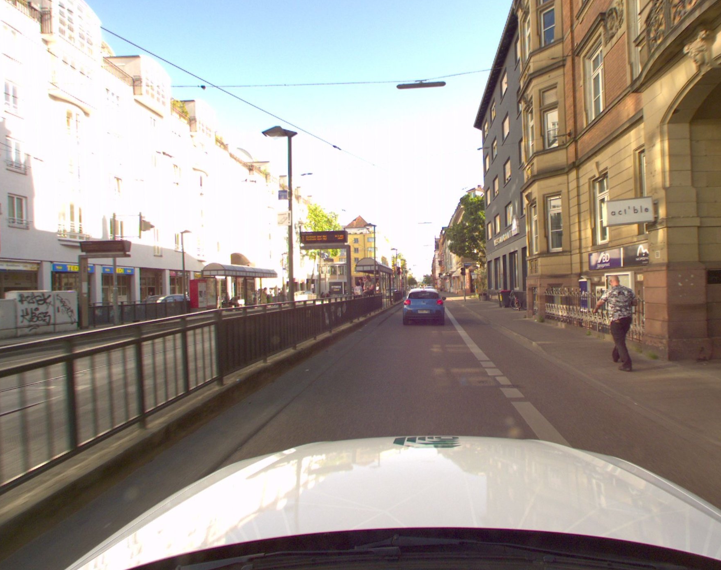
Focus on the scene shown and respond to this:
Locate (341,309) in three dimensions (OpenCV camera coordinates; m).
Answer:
(-0.49, 0.74, 12.44)

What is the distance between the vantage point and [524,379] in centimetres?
647

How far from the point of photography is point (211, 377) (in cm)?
585

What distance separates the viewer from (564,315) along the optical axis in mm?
12198

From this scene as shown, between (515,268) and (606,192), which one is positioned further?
(515,268)

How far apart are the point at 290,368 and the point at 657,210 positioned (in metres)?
7.72

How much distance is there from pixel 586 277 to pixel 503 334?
3234mm

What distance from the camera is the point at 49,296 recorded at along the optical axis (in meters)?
14.9

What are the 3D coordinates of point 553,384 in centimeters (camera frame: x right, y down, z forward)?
(312, 159, 602)

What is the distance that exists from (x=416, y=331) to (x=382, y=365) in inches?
219

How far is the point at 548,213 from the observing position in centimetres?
1442

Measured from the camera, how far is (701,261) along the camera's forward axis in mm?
6840

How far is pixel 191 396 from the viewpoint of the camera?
15.5 ft

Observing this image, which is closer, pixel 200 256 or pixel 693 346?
pixel 693 346

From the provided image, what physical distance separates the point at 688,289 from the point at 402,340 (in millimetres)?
6950

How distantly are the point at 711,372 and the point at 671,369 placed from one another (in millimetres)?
577

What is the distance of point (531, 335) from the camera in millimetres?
10837

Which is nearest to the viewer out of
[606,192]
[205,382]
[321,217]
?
[205,382]

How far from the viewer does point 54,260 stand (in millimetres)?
24445

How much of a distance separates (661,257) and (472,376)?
4413 millimetres

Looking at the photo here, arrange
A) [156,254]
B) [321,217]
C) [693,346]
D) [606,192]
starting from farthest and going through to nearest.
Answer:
[321,217] > [156,254] > [606,192] > [693,346]

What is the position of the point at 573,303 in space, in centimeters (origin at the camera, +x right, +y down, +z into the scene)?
(697, 61, 1211)

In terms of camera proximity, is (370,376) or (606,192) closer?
(370,376)
